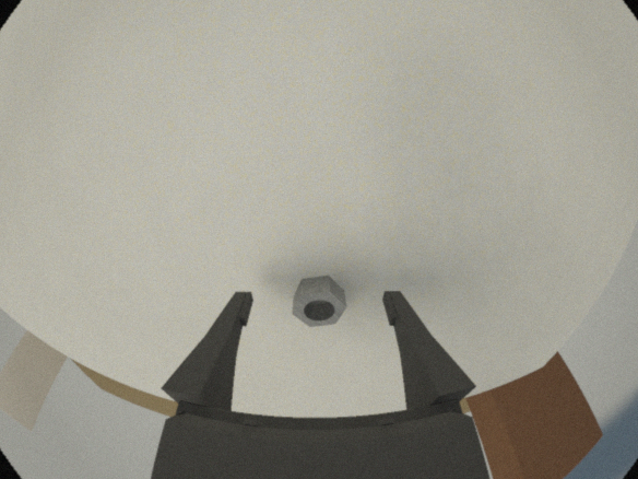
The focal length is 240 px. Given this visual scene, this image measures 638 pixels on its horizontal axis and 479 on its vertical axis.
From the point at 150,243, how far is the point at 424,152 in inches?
5.99

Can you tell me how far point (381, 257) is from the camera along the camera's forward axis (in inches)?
4.84

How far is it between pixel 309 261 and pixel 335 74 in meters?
0.09

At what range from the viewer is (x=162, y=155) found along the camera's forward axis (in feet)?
0.30

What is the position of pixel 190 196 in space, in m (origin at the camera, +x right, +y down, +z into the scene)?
(-0.062, -0.021, 0.102)

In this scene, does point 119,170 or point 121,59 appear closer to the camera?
point 121,59

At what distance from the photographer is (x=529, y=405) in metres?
0.67

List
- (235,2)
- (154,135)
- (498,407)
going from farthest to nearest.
(498,407), (154,135), (235,2)

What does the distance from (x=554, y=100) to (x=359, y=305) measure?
18.0 cm

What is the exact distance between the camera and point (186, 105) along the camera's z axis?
81 mm

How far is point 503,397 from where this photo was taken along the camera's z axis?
755 millimetres

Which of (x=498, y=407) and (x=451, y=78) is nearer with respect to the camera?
(x=451, y=78)

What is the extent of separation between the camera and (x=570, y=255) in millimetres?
133

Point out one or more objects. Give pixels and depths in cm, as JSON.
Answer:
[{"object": "nut", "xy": [322, 310], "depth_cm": 13.4}]

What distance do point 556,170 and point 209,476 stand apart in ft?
0.70

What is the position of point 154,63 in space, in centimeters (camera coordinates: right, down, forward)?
(-7.4, -7.9, 6.8)

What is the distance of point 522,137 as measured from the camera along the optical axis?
0.09m

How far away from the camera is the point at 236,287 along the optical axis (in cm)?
13.1
